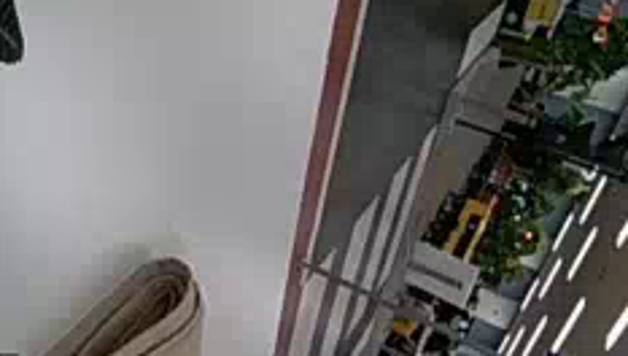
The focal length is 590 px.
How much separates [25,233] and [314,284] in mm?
3879

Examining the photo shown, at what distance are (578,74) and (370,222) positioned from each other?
439.5 cm

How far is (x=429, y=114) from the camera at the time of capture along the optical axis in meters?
5.66

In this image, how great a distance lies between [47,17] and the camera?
25.8cm

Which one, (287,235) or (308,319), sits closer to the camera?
(287,235)

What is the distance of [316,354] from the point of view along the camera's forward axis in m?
5.07

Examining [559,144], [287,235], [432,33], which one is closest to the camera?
[287,235]

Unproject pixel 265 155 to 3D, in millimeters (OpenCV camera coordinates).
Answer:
(-47, -21, 546)

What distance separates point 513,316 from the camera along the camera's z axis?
10.82 metres

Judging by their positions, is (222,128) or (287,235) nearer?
(222,128)

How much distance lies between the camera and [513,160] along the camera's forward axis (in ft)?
36.40

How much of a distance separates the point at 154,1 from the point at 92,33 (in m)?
0.05

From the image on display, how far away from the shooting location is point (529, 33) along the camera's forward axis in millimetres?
7994

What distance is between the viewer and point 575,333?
309.91 inches

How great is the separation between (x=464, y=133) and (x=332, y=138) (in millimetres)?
4894

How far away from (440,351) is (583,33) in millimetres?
5052

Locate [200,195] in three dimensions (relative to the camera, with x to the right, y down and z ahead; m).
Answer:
(-0.091, 0.014, 0.458)

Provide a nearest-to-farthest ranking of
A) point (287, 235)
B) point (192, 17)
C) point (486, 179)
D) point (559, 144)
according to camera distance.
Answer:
point (192, 17)
point (287, 235)
point (559, 144)
point (486, 179)

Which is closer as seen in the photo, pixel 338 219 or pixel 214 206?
pixel 214 206

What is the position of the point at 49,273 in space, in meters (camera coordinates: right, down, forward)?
(-0.153, 0.055, 0.321)

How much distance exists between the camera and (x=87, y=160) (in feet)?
1.04

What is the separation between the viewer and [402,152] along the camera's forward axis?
5188 millimetres

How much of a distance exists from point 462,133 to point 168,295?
758.4cm
